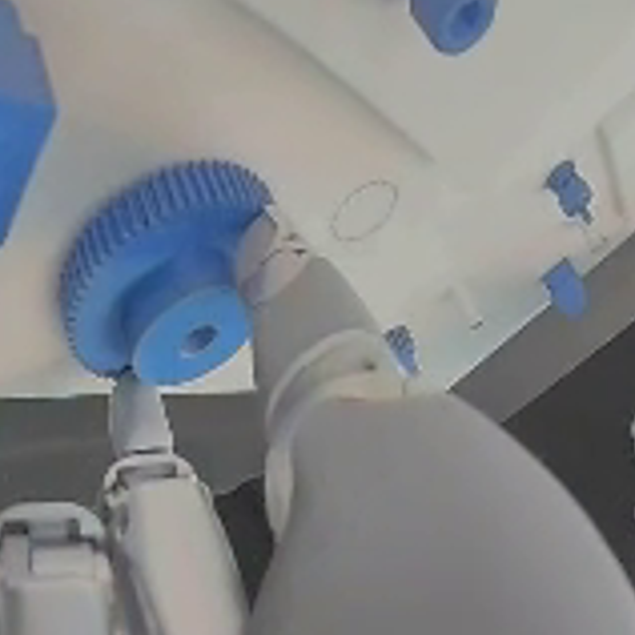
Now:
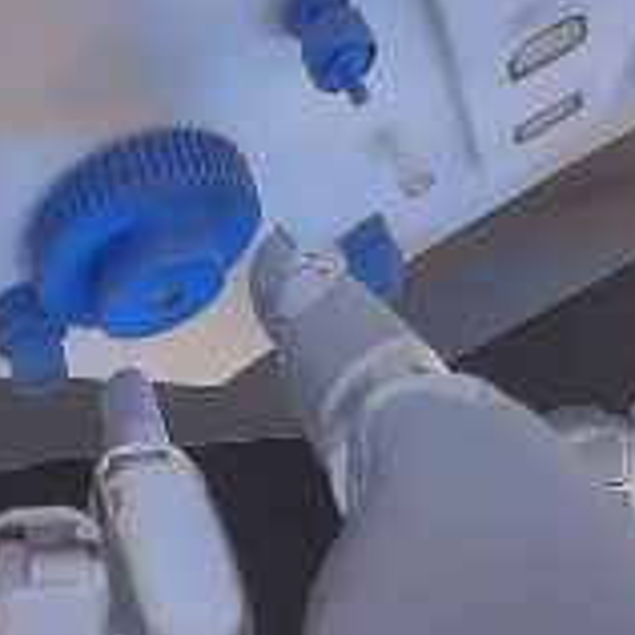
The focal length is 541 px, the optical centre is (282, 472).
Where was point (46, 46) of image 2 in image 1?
[460, 213]
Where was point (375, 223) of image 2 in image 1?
[566, 264]
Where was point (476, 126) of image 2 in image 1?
[622, 195]
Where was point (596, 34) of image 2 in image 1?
out of view
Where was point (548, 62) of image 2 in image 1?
out of view
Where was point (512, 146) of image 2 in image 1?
out of view
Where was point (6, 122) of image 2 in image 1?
[432, 247]
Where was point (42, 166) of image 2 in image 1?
[434, 265]
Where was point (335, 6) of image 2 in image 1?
[573, 177]
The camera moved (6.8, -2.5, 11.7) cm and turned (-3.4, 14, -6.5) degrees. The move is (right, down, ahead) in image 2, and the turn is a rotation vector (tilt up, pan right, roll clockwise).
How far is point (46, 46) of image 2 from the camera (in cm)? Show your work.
Match in image 1: (460, 213)
Lens distortion: too large to triangulate
Depth ~ 7.6 cm
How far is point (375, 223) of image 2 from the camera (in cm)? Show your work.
Match in image 1: (566, 264)
Lens distortion: too large to triangulate
Depth ~ 18.9 cm
